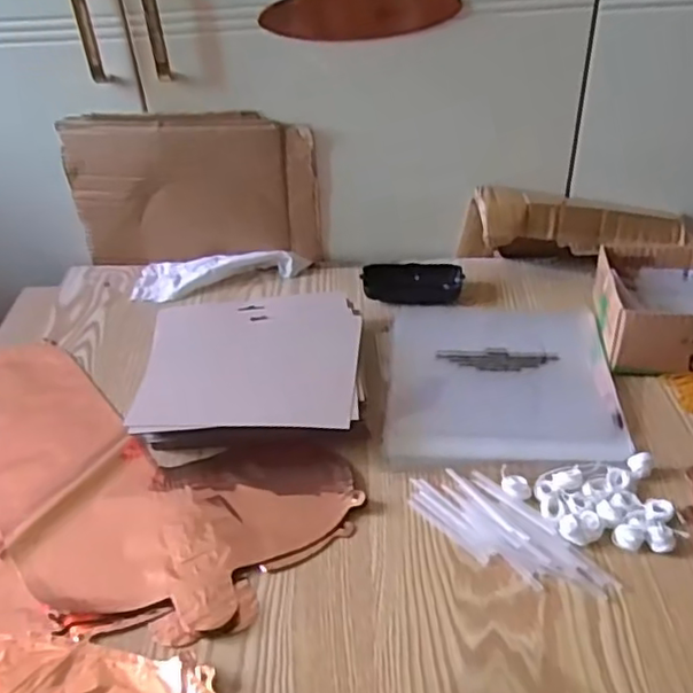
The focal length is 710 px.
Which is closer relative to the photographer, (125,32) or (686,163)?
(125,32)

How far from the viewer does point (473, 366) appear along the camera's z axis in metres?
0.691

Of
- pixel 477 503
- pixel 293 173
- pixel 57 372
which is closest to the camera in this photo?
pixel 477 503

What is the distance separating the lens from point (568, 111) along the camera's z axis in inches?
30.76

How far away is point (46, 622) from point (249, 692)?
0.519 ft

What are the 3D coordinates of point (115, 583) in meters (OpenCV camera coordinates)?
(-0.169, 0.173, 0.511)

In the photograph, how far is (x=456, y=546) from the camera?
527 millimetres

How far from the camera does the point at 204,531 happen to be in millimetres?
545

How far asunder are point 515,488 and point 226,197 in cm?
47.0

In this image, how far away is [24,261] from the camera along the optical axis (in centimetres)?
115.5

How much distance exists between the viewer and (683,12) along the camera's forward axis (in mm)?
718

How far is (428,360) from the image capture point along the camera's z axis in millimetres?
701

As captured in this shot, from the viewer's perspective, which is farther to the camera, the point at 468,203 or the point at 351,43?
the point at 468,203

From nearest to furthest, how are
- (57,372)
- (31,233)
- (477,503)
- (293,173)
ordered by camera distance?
(477,503) < (57,372) < (293,173) < (31,233)

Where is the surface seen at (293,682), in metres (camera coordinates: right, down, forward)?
(-0.035, 0.218, 0.451)

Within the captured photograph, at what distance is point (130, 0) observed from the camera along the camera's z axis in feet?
2.334

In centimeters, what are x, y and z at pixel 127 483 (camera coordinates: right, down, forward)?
(-18.6, 11.7, 59.8)

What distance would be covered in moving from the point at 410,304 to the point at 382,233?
0.119m

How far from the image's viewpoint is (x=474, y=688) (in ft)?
1.451

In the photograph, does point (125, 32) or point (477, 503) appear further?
point (125, 32)

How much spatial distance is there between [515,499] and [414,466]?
0.290ft

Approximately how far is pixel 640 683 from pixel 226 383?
395mm

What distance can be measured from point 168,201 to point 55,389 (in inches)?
10.28
